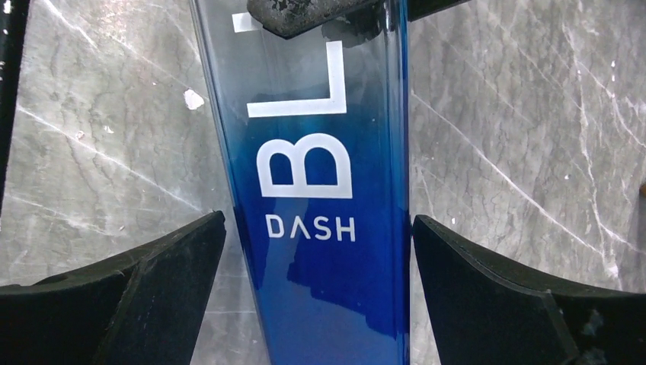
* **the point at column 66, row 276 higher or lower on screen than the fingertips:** lower
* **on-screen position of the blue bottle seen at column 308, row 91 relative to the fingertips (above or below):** above
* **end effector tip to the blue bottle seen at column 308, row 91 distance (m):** 0.072
